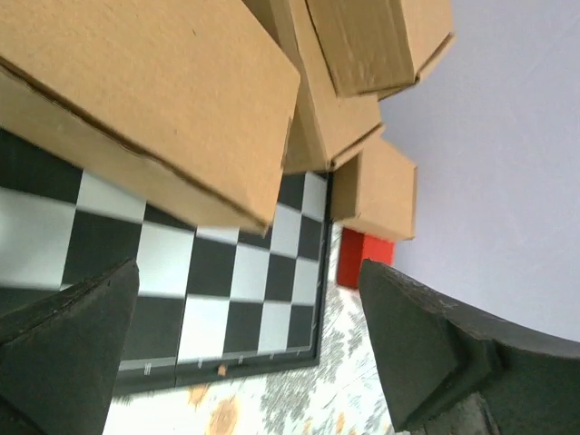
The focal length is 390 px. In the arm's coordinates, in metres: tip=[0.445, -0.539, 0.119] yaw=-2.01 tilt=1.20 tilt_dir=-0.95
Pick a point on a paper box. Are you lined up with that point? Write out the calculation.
Paper box: pixel (374, 181)
Spot straight below the gripper: (137, 265)
Error right in the image ≈ 0.217 m
Error up in the image ≈ 0.069 m
Image right, in the arm's axes = (cos(yaw), sin(yaw)) = (cos(-2.01), sin(-2.01)) = (-0.425, -0.905)
Image up, in the arm's axes = (-sin(yaw), cos(yaw)) = (0.905, -0.425)
Move = error right · image right + error up · image up = 0.217 · (-0.425, -0.905) + 0.069 · (0.905, -0.425) = (-0.030, -0.226) m
Target = tip + move = (0.445, -0.539) + (-0.030, -0.226) = (0.415, -0.765) m
Distance to move = √((-0.030)² + (-0.226)²) = 0.228 m
Lined up (within 0.02 m)? 0.228 ≥ 0.02, so no
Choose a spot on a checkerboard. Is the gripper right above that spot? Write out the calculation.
Checkerboard: pixel (0, 223)
Spot straight below the gripper: (137, 265)
Error right in the image ≈ -0.062 m
Error up in the image ≈ 0.017 m
Image right, in the arm's axes = (cos(yaw), sin(yaw)) = (cos(-2.01), sin(-2.01)) = (-0.425, -0.905)
Image up, in the arm's axes = (-sin(yaw), cos(yaw)) = (0.905, -0.425)
Move = error right · image right + error up · image up = -0.062 · (-0.425, -0.905) + 0.017 · (0.905, -0.425) = (0.042, 0.049) m
Target = tip + move = (0.445, -0.539) + (0.042, 0.049) = (0.487, -0.490) m
Distance to move = √(0.042² + 0.049²) = 0.065 m
Lined up (within 0.02 m)? 0.065 ≥ 0.02, so no
